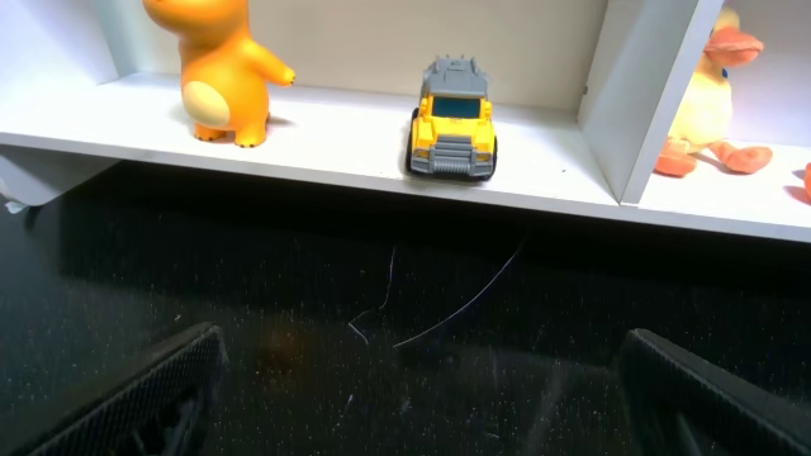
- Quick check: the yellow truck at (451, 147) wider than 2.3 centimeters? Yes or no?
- Yes
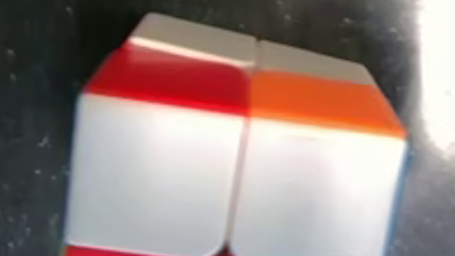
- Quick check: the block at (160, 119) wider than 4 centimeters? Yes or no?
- No
